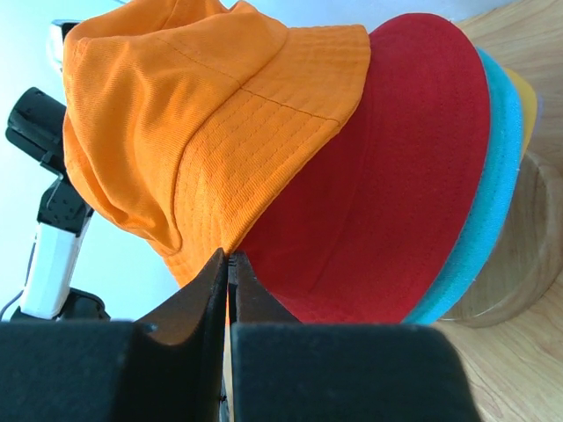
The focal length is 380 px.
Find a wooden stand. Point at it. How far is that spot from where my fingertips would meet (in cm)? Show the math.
Where the fingertips would meet: at (231, 258), depth ≈ 14.9 cm
Wooden stand: at (525, 263), depth ≈ 24.8 cm
Ahead = object depth - fingertip depth = 24.8 - 14.9 = 9.9 cm
Right of the fingertips ≈ 19.1 cm
Down from the fingertips ≈ 1.7 cm
Total distance = √(ahead² + right² + down²) = √(9.9² + 19.1² + 1.7²) = 21.6 cm
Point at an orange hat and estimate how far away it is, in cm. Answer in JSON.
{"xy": [204, 87], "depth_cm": 16.8}
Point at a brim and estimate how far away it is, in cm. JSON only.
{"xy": [349, 242], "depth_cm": 20.0}
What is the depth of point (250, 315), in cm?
8.2
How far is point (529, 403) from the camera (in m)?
0.234
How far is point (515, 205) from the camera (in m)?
0.267
